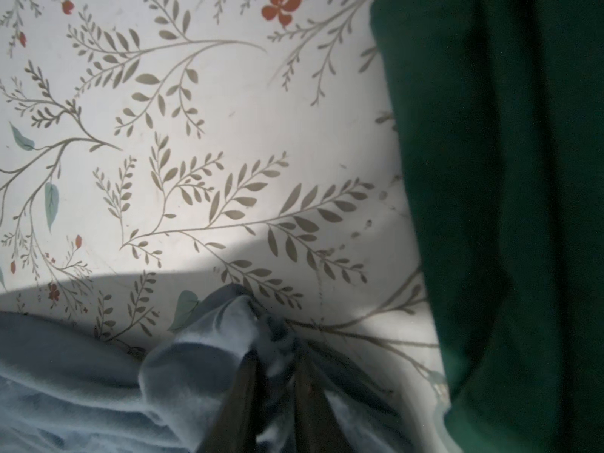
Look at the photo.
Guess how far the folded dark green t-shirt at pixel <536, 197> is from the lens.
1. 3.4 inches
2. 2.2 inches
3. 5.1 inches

2. 2.2 inches

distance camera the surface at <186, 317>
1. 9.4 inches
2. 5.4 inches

2. 5.4 inches

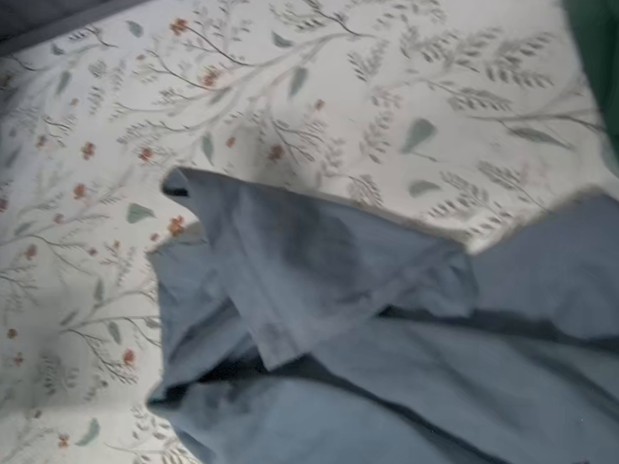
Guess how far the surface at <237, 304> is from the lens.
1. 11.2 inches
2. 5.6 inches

1. 11.2 inches

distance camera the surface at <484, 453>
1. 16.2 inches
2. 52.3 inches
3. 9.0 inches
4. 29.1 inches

3. 9.0 inches

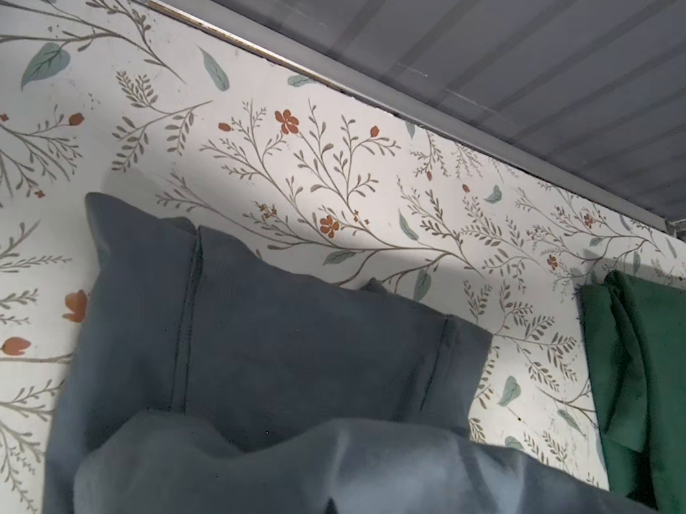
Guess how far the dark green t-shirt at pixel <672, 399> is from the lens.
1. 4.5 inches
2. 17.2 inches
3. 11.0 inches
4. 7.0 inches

2. 17.2 inches

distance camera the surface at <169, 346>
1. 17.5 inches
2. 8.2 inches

2. 8.2 inches

